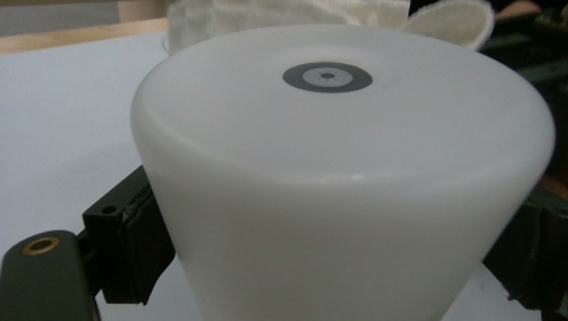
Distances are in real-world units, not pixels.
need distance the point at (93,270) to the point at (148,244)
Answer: 1.3 centimeters
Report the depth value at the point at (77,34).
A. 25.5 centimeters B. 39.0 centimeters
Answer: B
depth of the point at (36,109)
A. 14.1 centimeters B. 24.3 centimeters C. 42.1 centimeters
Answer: B
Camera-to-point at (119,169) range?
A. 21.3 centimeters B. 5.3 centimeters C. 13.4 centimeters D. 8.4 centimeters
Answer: A
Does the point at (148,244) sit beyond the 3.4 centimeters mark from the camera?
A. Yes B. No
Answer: A
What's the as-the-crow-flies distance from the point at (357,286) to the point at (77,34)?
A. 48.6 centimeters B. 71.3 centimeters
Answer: A
